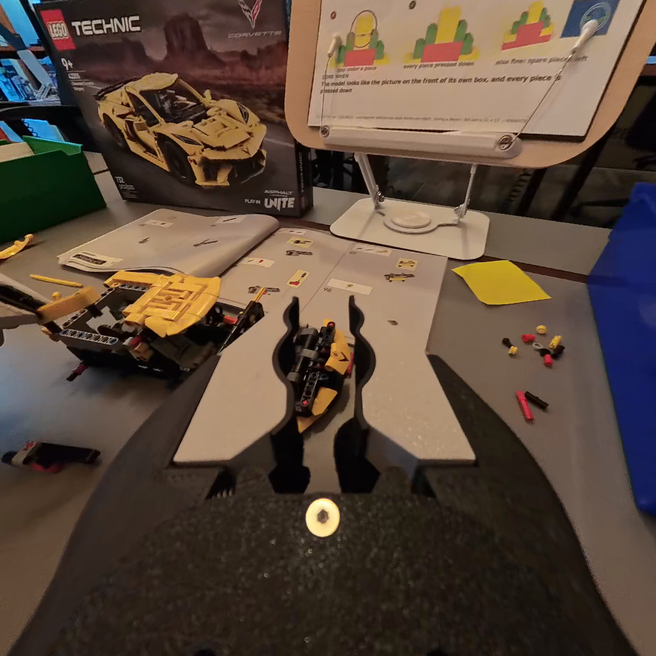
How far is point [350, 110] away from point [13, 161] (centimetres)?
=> 50.2 cm
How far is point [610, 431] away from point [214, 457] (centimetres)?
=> 26.7 cm
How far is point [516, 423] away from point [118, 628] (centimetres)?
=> 23.6 cm
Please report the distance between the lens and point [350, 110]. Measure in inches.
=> 12.5 in
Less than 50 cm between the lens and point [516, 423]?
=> Yes
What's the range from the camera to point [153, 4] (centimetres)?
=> 34.6 cm
